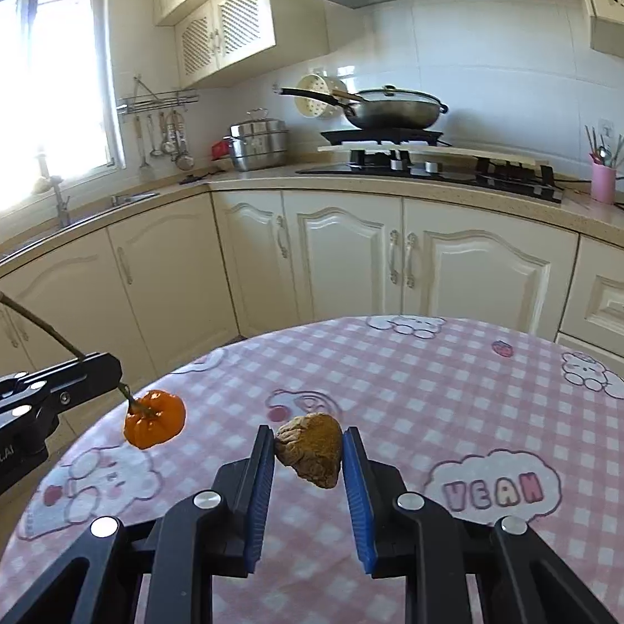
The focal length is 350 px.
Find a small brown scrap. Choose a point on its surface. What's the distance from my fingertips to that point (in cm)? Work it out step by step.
Where the fingertips would meet: at (308, 446), depth: about 12.9 cm
Small brown scrap: at (308, 441), depth: about 11.9 cm
Ahead = object depth - fingertip depth = 11.9 - 12.9 = -1.0 cm
Right of the fingertips: about 0.0 cm
Down from the fingertips: about -0.5 cm
Total distance = sqrt(ahead^2 + right^2 + down^2) = sqrt((-1.0)^2 + 0.0^2 + (-0.5)^2) = 1.1 cm
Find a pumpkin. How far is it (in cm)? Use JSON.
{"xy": [144, 429], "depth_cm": 18.2}
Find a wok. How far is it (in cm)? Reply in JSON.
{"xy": [388, 107], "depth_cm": 80.3}
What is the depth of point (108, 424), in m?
0.263
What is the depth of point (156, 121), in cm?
137.5
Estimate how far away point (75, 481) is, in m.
0.212
